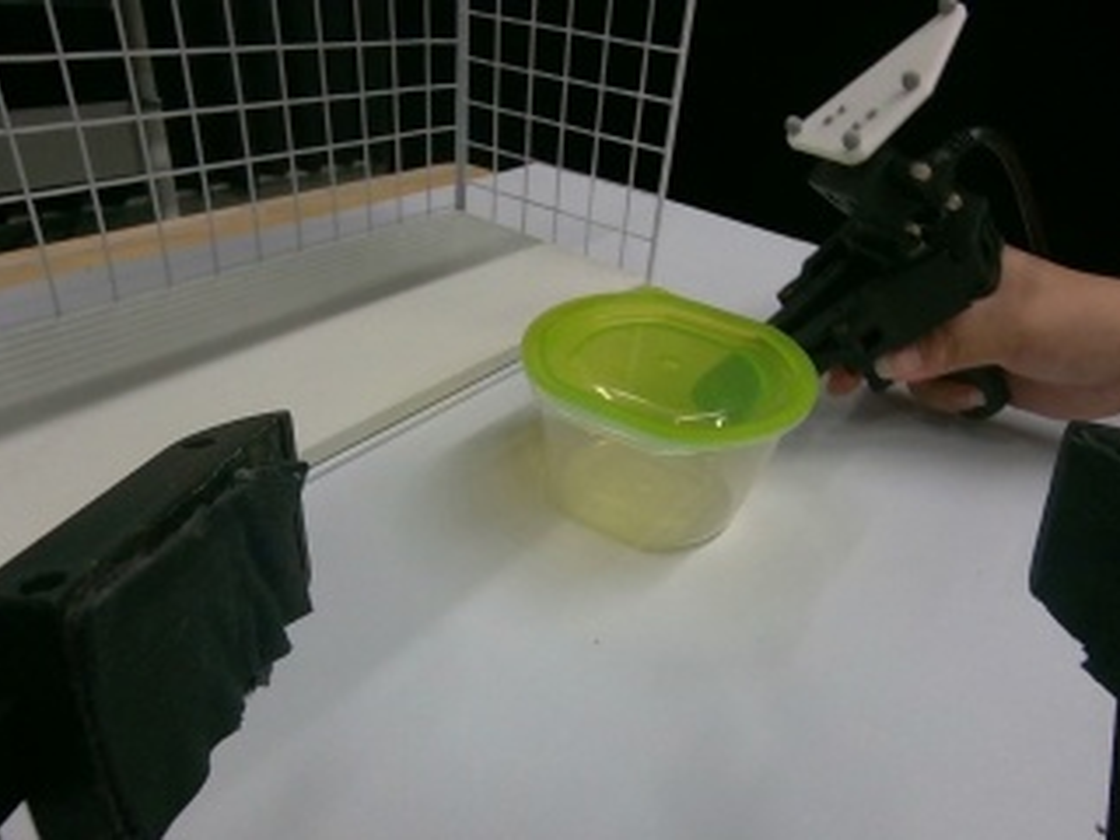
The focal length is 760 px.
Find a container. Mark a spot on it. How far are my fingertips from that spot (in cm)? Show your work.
Where the fingertips would meet: pixel (667, 463), depth ≈ 11.2 cm
Container: pixel (673, 383), depth ≈ 30.9 cm
Ahead = object depth − fingertip depth = 30.9 − 11.2 = 19.7 cm
Right of the fingertips ≈ 2.1 cm
Down from the fingertips ≈ -2.1 cm
Distance = √(ahead² + right² + down²) = √(19.7² + 2.1² + (-2.1)²) = 19.9 cm
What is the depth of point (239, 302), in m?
0.364
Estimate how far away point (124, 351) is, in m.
0.315
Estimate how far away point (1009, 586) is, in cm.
27.9
